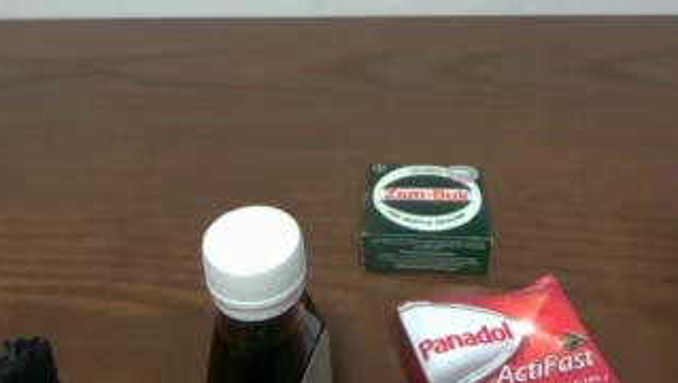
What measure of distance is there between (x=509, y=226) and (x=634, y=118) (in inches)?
5.93

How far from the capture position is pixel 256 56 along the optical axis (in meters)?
0.556

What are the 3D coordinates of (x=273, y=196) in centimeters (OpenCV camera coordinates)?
(-3.8, 0.2, 40.6)

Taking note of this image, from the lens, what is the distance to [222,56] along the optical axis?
0.559m

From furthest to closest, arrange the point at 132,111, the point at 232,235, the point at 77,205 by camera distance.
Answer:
the point at 132,111 → the point at 77,205 → the point at 232,235

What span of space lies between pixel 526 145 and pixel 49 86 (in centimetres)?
35.7

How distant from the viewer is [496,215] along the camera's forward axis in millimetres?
381

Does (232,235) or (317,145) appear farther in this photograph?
(317,145)

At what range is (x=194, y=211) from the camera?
399 millimetres

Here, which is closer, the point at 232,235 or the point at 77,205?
the point at 232,235

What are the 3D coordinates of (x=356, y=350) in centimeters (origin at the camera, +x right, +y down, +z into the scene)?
(0.8, 6.9, 31.4)

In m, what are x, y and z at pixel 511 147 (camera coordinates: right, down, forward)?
(0.110, -0.028, 0.434)

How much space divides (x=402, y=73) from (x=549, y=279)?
0.264 m

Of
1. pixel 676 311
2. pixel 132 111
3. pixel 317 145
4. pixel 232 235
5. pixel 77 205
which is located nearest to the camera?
pixel 232 235

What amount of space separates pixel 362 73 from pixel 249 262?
1.129 feet

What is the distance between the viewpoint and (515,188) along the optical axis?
400mm

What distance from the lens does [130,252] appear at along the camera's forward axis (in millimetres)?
373

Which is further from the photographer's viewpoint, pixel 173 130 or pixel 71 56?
pixel 71 56

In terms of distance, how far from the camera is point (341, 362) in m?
0.308

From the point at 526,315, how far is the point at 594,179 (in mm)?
158

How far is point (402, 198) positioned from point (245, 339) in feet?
0.521

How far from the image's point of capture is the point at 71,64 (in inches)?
21.89

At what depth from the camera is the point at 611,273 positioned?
342 millimetres
